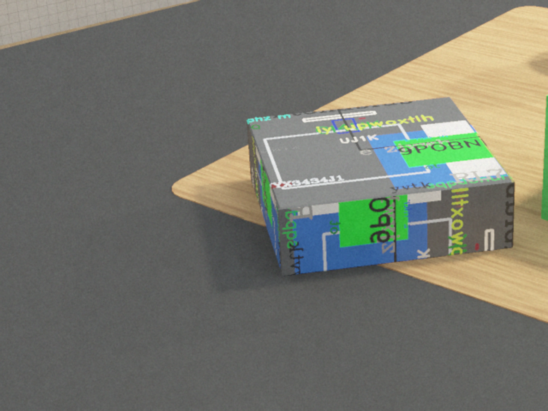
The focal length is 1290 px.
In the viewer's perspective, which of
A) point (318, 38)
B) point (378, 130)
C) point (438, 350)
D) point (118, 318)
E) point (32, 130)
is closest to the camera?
point (438, 350)

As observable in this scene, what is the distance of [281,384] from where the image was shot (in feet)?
1.971

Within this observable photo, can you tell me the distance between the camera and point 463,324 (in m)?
0.639

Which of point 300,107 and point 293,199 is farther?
point 300,107

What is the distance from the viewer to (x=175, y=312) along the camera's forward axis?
0.664m

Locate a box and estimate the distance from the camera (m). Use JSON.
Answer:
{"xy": [378, 186], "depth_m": 0.689}

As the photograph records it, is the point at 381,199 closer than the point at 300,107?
Yes

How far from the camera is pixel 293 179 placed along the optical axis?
703 mm

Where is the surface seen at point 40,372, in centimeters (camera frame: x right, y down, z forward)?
(-11.2, 8.0, 62.1)

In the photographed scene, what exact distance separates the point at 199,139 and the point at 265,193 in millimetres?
148

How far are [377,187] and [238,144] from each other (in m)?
0.188

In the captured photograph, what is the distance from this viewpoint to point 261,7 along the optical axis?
111.9 cm

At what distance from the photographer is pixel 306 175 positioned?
0.706 m

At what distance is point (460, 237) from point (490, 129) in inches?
6.87

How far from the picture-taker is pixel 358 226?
2.244 ft

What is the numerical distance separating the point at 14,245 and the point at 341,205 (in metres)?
0.196

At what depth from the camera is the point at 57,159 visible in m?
0.848

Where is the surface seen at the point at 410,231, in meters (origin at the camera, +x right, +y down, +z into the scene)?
(0.073, 0.014, 0.690)
